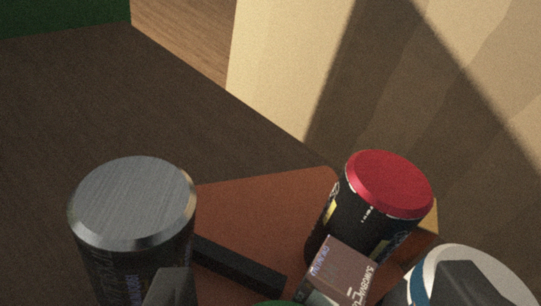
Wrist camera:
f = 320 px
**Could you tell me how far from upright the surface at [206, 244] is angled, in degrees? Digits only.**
90

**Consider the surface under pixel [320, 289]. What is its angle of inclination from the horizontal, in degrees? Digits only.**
90

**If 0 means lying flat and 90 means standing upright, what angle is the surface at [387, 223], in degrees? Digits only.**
90

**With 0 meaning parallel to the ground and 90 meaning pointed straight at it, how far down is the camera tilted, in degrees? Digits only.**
41

